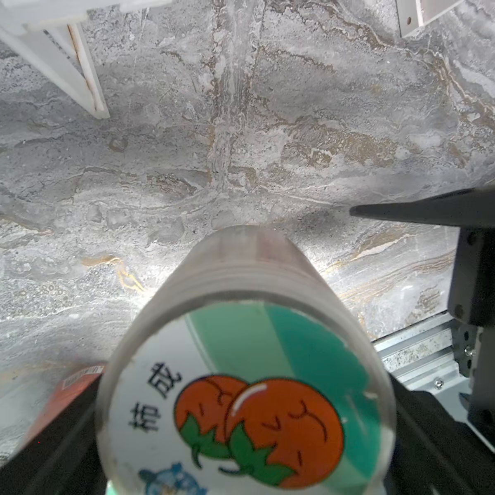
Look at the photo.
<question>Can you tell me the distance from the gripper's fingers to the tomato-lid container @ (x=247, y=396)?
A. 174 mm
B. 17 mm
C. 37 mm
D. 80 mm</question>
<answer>C</answer>
